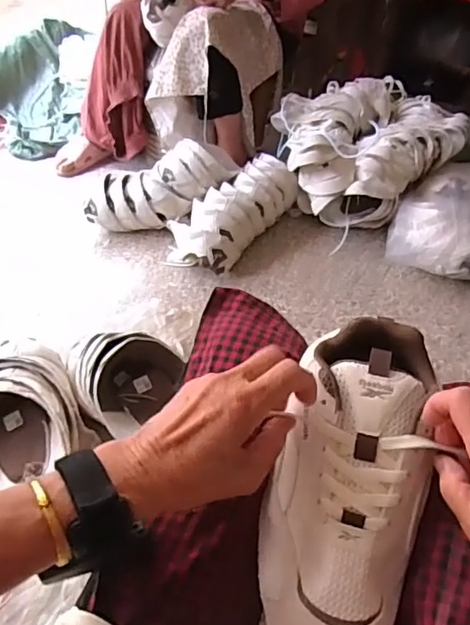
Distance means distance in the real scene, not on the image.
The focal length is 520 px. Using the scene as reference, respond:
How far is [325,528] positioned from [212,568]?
8.4 centimetres

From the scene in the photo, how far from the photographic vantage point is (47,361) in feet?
2.804

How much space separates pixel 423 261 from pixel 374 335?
30.95 inches

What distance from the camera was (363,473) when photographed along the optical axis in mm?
361

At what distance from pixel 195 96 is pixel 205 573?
3.798ft

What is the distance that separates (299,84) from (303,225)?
0.629 metres

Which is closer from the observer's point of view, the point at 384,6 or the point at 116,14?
the point at 116,14

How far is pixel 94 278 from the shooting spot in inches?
47.23

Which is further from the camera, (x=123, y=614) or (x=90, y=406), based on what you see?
(x=90, y=406)

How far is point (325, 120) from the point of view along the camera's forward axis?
1.249 meters

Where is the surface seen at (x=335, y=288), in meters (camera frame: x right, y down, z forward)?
(0.229, -0.055, 1.175)

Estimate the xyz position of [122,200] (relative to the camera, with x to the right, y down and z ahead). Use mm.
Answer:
(-268, -267, 1234)

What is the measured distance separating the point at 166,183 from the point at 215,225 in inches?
7.31

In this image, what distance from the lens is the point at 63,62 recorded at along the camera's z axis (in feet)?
5.487

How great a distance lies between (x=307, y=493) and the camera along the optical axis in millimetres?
374

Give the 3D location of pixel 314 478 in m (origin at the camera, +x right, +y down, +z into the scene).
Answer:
(0.057, 0.118, 0.369)

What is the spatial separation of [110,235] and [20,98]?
2.522 feet

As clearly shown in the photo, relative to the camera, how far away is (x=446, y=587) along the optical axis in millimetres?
339

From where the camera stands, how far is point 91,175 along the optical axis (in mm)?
1506

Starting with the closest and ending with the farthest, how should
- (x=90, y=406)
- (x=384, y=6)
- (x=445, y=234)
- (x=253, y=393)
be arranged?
(x=253, y=393) < (x=90, y=406) < (x=445, y=234) < (x=384, y=6)

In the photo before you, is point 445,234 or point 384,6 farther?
point 384,6

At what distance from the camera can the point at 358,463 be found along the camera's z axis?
1.201ft

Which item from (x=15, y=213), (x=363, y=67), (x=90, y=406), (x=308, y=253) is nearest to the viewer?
(x=90, y=406)
